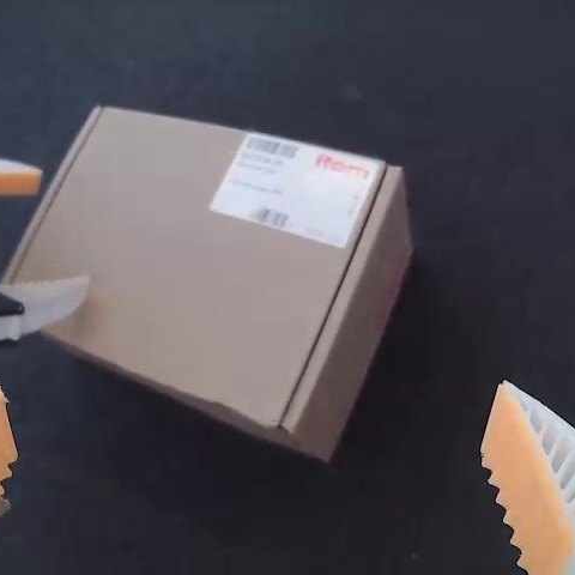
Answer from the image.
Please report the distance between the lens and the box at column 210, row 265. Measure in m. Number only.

0.287

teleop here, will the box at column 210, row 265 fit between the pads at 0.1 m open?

Nope

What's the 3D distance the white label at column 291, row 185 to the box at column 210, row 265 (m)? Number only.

0.051

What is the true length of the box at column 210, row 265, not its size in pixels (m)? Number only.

0.193

